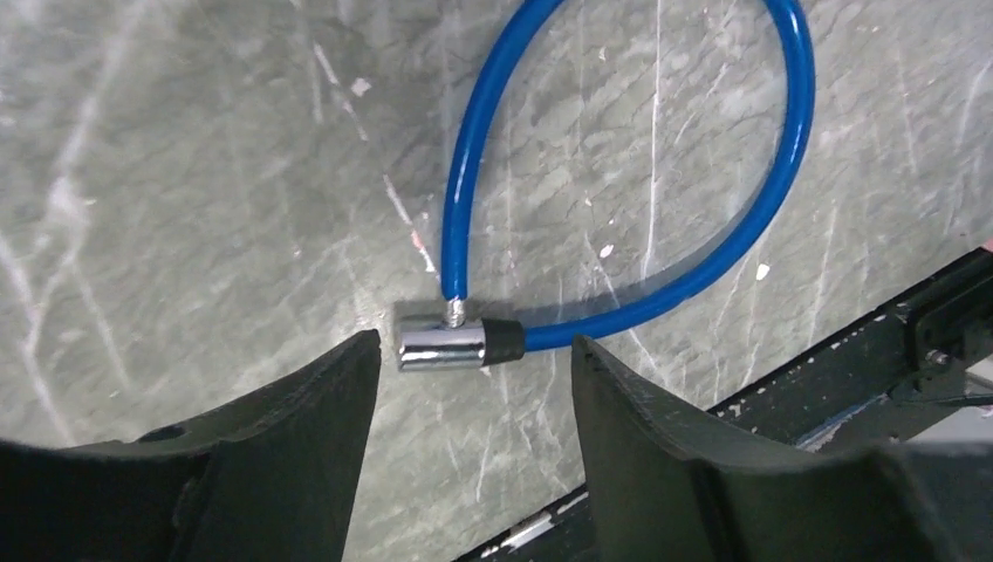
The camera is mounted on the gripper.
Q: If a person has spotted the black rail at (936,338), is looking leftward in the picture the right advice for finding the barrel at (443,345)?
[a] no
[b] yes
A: [b]
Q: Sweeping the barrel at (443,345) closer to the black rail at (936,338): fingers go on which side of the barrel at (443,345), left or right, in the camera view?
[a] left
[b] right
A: [a]
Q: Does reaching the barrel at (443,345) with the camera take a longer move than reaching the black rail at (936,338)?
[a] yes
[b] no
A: [b]
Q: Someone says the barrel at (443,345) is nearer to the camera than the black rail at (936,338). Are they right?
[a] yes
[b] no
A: [a]
